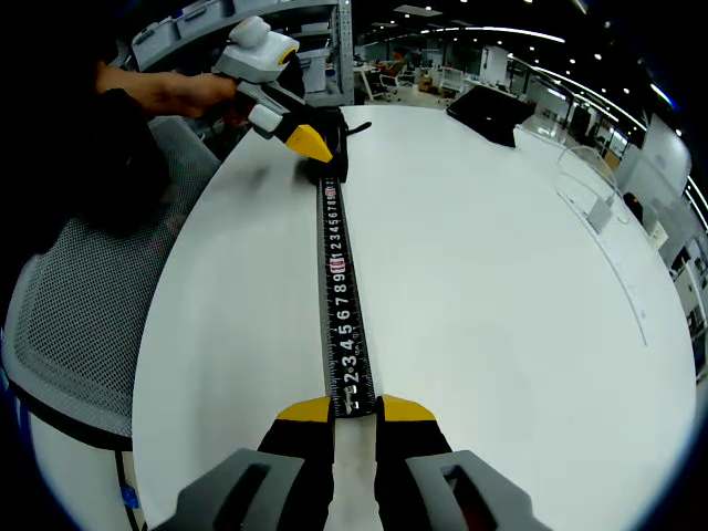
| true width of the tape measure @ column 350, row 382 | 2.4 cm |
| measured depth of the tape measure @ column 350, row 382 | 11.6 cm |
